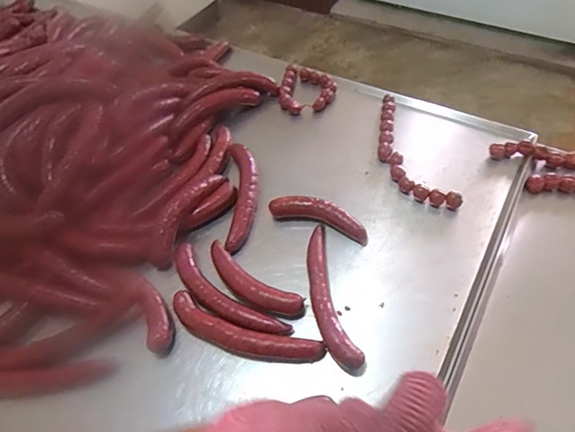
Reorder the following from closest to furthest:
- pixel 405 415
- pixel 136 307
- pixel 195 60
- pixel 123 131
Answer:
1. pixel 405 415
2. pixel 136 307
3. pixel 123 131
4. pixel 195 60

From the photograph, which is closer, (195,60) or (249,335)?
(249,335)

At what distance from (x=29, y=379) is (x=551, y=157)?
1124 mm

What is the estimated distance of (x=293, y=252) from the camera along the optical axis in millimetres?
889

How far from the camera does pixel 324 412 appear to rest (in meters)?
0.372

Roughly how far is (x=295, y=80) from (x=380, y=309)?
0.745 m

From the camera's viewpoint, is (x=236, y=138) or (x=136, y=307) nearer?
(x=136, y=307)

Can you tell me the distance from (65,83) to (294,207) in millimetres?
565

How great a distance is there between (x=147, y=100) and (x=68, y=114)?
0.579ft

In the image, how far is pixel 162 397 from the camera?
721mm

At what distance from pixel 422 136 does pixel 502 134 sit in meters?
0.195

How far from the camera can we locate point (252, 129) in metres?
1.083

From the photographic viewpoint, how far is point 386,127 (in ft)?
3.317

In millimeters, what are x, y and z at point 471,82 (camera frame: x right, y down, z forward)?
(1163, -839, 2513)

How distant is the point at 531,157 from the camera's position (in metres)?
0.917

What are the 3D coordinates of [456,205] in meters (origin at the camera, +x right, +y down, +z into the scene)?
(0.358, -0.023, 0.844)

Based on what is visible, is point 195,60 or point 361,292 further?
point 195,60

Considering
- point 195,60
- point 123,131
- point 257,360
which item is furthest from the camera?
point 195,60

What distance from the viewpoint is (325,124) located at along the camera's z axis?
108.2 cm

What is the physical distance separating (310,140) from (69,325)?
658 mm

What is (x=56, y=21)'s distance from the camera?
1.376 m

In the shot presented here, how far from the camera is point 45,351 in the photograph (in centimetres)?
76.7

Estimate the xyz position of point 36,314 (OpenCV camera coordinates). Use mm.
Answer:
(-450, 177, 788)
